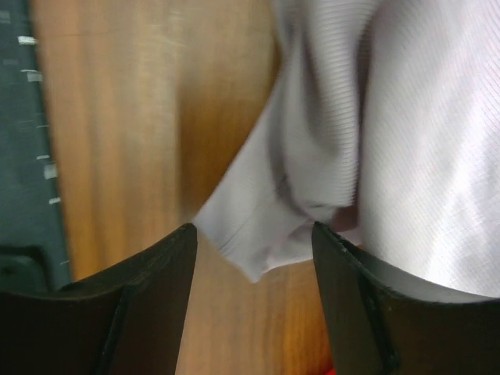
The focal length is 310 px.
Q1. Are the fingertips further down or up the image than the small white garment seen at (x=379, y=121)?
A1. down

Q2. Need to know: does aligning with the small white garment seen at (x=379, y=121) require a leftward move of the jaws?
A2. no

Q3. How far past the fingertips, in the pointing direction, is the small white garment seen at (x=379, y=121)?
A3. about 0.007 m

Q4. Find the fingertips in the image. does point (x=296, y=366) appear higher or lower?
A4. lower

